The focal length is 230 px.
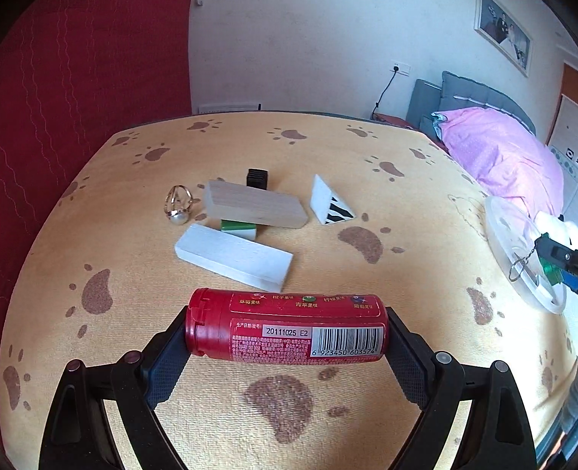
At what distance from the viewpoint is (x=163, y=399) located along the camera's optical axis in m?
0.060

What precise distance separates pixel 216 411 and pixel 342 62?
5.554 feet

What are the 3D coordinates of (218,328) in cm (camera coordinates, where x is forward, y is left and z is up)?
(8.8, 2.9, -3.8)

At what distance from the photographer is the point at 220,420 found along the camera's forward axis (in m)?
0.101

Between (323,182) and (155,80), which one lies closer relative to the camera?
(323,182)

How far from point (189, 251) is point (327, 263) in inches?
4.37

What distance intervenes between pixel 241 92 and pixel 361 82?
2.638ft

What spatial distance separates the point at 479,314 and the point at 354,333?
182 mm

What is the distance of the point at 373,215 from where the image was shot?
0.242 meters

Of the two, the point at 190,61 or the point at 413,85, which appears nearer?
the point at 190,61

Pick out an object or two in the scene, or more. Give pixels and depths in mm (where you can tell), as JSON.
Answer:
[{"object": "pearl ring", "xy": [178, 208]}, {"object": "white block", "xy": [233, 257], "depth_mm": 168}, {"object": "zebra-striped wedge", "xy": [330, 208], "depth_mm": 206}, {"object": "red candy tube", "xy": [287, 326], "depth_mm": 90}, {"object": "black cube", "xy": [257, 178], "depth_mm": 220}, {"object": "wooden block", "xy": [254, 209], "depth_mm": 176}]

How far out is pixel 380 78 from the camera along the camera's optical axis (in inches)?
50.07

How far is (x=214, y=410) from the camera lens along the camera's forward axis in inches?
4.15

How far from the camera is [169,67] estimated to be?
728 millimetres

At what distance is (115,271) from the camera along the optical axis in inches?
6.30

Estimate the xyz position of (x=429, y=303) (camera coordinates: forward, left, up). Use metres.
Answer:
(0.171, -0.123, -0.058)

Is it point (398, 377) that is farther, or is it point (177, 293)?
point (177, 293)

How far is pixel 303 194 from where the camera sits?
25.2 cm
